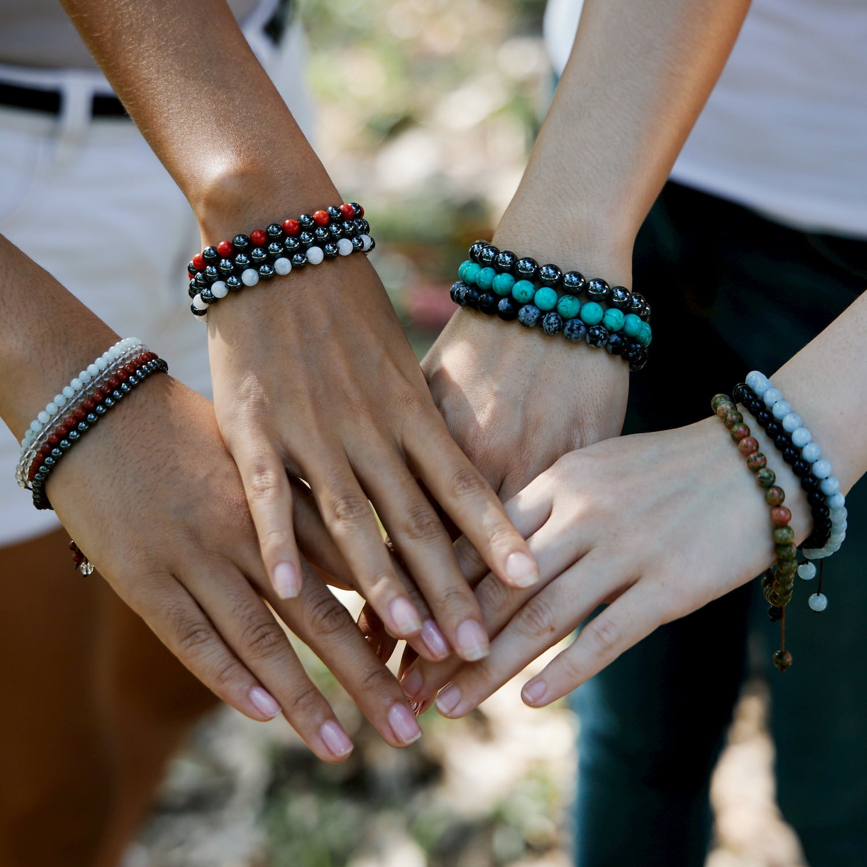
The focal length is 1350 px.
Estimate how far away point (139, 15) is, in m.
0.47
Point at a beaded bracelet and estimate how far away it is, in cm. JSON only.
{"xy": [780, 519], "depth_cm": 43.3}
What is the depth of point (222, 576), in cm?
45.0
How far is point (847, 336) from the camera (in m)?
0.44
